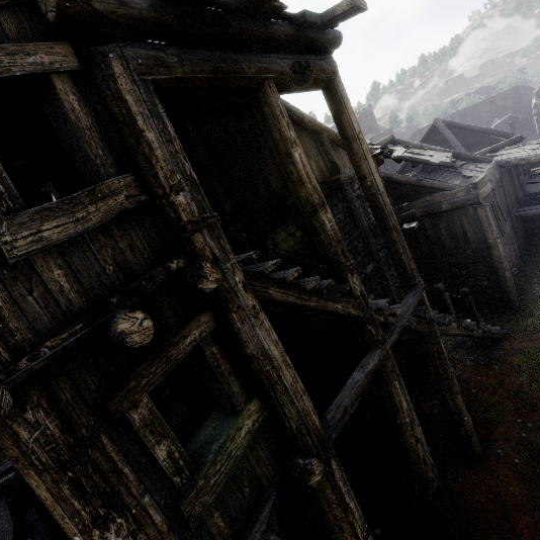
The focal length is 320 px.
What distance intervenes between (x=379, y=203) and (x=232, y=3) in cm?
439

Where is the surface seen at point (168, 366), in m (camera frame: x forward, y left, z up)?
(3.15, 1.00, -0.96)

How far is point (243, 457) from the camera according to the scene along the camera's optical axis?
11.9ft

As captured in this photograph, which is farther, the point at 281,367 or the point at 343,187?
the point at 343,187

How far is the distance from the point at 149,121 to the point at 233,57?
1766mm

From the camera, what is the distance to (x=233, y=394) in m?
3.64

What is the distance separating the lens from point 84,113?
3074 millimetres

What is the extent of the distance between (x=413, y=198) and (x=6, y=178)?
1503 cm

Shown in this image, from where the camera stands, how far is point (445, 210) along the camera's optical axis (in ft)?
45.5

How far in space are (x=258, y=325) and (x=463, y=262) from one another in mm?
13424

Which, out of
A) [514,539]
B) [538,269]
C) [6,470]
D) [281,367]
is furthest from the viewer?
[538,269]

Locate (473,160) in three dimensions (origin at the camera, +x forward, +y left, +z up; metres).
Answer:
(16.48, -10.24, 5.48)

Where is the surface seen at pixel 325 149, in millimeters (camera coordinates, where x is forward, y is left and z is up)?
(9770, -1636, 3575)

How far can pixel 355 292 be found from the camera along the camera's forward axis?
5.51m

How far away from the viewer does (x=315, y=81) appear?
5.79 m

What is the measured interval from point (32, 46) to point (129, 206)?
1486 millimetres

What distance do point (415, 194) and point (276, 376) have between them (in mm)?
13296

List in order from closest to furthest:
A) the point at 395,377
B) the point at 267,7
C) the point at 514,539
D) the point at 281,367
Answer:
the point at 281,367, the point at 267,7, the point at 395,377, the point at 514,539

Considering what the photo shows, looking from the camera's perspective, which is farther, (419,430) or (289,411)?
(419,430)

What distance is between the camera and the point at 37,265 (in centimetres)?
266

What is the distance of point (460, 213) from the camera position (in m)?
13.6

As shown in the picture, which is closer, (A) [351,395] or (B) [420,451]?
(A) [351,395]

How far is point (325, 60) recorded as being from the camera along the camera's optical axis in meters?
6.04
